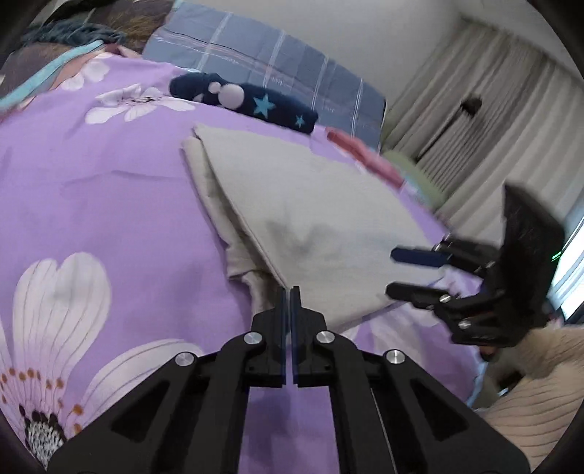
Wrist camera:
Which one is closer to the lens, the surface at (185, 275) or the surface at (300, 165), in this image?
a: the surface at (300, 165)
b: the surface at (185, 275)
b

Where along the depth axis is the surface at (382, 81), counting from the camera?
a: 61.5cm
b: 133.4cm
b

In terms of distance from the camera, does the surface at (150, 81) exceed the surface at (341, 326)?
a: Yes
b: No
a

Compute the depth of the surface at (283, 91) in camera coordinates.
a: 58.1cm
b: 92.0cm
b

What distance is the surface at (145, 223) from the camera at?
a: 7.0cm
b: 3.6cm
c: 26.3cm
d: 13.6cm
d

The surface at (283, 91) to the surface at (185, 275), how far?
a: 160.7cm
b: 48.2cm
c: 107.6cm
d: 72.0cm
c

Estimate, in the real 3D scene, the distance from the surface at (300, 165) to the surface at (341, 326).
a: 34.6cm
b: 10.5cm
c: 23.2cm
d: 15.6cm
c

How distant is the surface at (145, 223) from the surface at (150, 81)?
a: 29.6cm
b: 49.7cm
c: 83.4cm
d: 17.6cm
b

